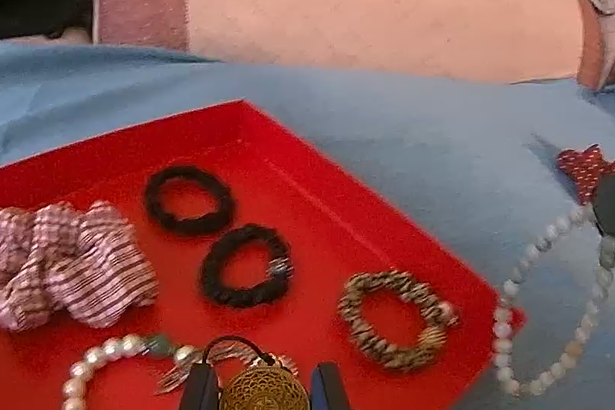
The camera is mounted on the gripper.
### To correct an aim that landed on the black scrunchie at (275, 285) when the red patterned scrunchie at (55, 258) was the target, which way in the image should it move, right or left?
left

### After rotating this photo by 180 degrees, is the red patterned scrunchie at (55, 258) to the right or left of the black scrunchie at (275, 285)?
right

